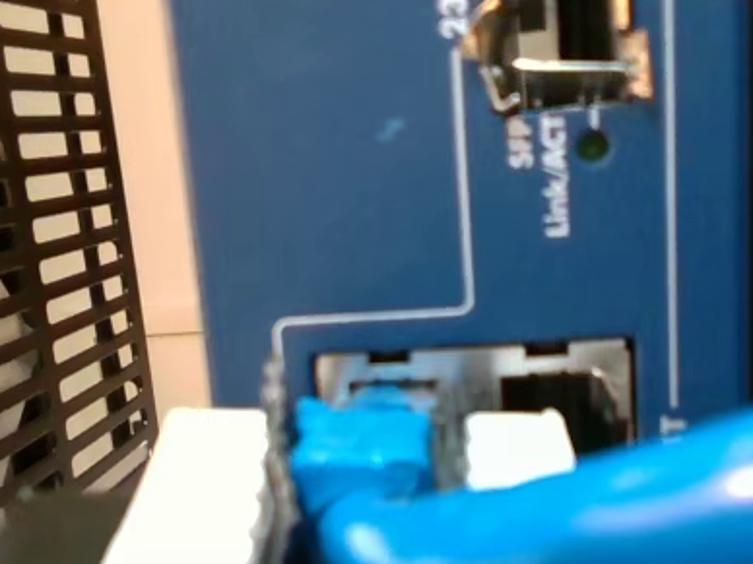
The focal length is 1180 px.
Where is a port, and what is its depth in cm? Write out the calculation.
Location: (554, 49)
Edge pixels: (469, 57), (644, 36)
Size in pixels = √((644 - 469)² + (57 - 36)²) = 176 px
Real size ≈ 1.3 cm
Distance = focal length · real size / size in pixels = 1180 · 1.3 / 176 = 8.7 cm
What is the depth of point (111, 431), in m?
0.479
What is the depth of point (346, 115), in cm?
9.1
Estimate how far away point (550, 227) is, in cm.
9.1
